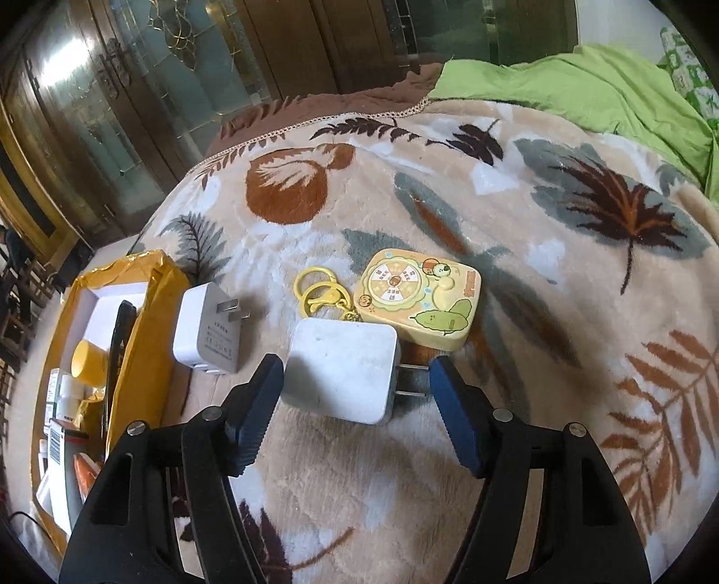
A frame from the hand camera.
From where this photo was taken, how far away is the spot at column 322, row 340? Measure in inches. 5.0 inches
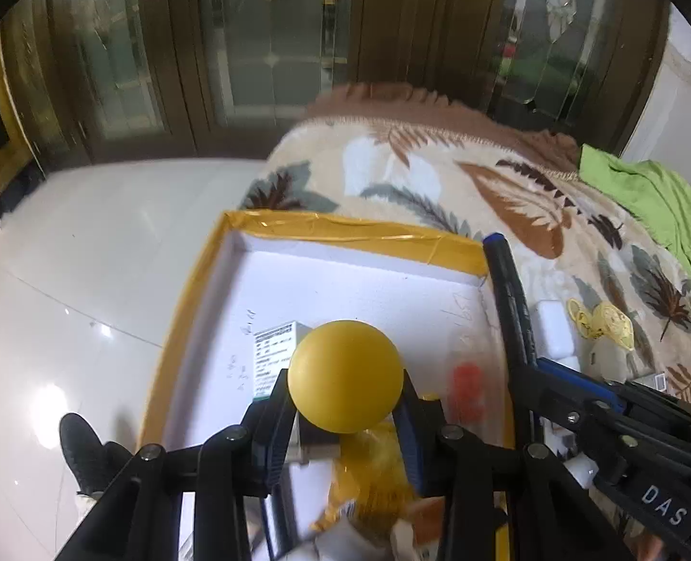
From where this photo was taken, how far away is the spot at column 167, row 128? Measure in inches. 39.1 inches
